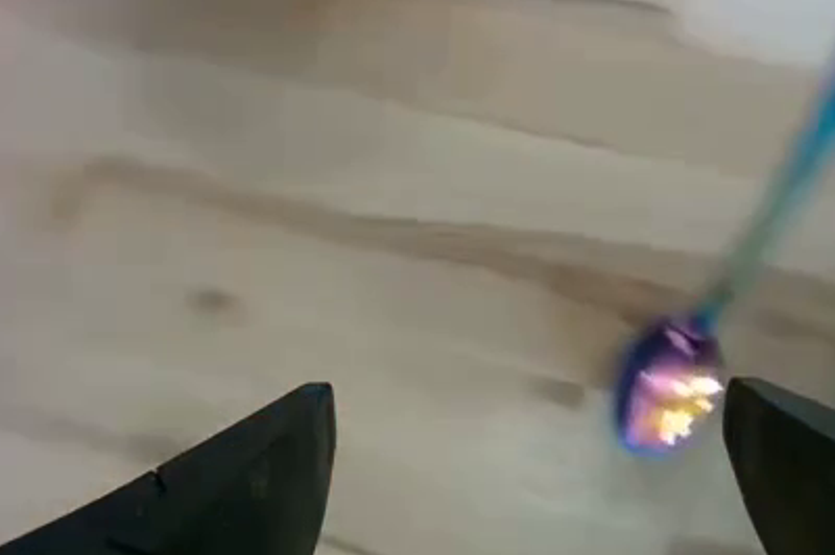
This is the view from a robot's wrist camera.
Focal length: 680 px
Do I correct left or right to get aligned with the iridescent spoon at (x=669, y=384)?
Right.

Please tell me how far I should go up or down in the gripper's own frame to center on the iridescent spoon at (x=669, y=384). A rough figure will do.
Down: 6 centimetres.

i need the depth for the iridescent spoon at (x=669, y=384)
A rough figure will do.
25 centimetres.

